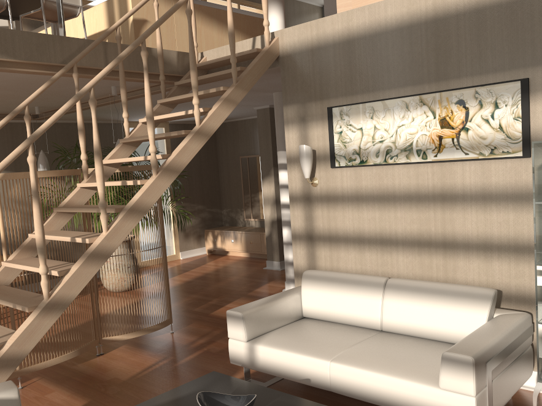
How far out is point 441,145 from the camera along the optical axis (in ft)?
12.4

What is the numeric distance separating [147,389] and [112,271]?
11.1 ft

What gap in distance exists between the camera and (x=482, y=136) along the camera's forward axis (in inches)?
141

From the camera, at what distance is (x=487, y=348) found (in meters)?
2.75

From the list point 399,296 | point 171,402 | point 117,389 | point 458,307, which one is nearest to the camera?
point 171,402

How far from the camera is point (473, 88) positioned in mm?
3589

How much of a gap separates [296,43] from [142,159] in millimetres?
1621

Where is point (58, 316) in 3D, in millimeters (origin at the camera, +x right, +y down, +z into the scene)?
(-1257, 671, 3219)

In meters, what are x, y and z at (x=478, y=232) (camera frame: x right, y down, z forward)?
(1.40, 0.20, 3.67)

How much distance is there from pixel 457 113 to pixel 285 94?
1556 millimetres

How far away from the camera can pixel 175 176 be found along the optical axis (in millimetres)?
3857

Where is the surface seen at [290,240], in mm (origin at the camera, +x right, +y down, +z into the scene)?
(228, 446, 6516)

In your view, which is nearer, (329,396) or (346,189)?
(329,396)

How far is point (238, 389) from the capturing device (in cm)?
311

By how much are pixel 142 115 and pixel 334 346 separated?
5.60 meters

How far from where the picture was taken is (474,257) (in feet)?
12.2

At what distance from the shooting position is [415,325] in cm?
349

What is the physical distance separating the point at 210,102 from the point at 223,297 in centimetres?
247

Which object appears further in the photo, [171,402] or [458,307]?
[458,307]

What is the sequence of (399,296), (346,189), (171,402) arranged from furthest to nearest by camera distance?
(346,189) → (399,296) → (171,402)

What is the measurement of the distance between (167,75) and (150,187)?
181 centimetres

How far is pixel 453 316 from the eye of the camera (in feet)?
10.9
